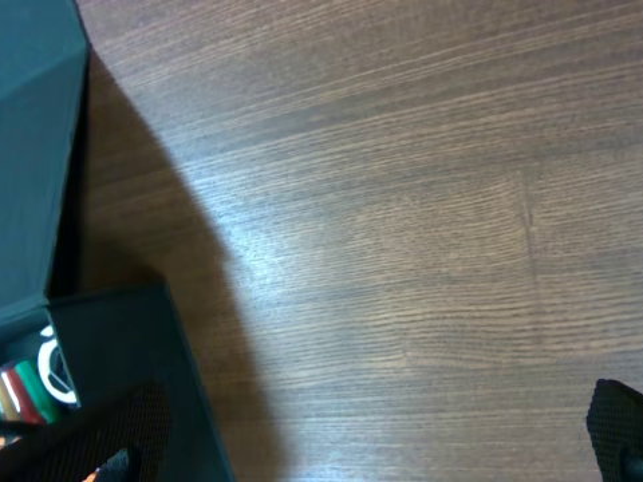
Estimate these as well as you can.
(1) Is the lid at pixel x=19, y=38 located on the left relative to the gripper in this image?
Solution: yes
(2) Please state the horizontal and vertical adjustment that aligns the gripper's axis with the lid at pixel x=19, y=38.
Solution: 25.4 cm left, then 7.4 cm up
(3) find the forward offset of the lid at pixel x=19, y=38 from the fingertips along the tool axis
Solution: 25.8 cm
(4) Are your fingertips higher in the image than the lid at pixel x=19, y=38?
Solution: no
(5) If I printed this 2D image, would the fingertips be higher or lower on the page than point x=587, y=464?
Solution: higher
